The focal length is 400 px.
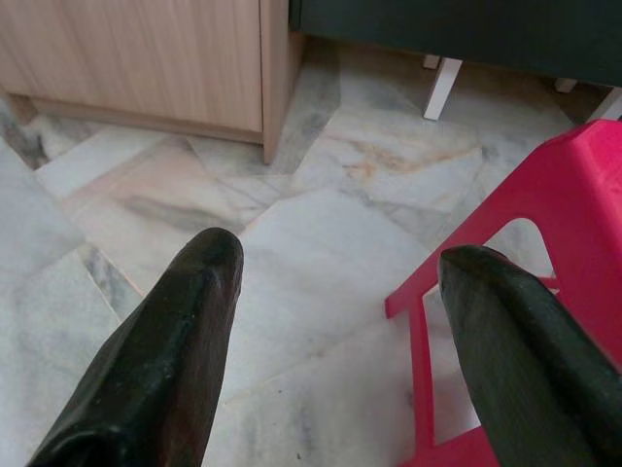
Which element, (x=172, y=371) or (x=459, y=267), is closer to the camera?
(x=172, y=371)

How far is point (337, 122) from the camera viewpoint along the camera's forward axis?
964mm

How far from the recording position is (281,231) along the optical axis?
2.525ft

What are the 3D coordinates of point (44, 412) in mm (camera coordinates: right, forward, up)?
(-386, 564, -255)

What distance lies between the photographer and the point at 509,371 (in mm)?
69

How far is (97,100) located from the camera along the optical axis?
782mm

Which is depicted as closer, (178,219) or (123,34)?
(123,34)

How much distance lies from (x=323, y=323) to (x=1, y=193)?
2.200ft

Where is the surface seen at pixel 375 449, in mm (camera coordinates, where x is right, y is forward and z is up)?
(90, 570, -313)

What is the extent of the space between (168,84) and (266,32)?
222 millimetres

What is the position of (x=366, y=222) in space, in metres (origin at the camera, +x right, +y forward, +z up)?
(0.107, 0.800, 0.024)

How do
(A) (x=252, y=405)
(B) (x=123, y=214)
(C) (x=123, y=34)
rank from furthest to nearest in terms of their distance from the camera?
(B) (x=123, y=214), (C) (x=123, y=34), (A) (x=252, y=405)

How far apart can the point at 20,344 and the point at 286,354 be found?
0.413m

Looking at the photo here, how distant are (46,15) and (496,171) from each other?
36.60 inches

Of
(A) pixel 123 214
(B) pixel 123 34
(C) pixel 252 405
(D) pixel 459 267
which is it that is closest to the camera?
(D) pixel 459 267

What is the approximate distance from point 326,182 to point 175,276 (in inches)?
30.97

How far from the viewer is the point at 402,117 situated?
997mm

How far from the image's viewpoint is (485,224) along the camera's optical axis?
0.419m

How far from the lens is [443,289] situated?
0.104 m

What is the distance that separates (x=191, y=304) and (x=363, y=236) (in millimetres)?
722

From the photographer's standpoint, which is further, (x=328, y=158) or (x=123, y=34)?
(x=328, y=158)

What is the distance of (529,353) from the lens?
6.4 centimetres

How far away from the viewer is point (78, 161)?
0.822 metres
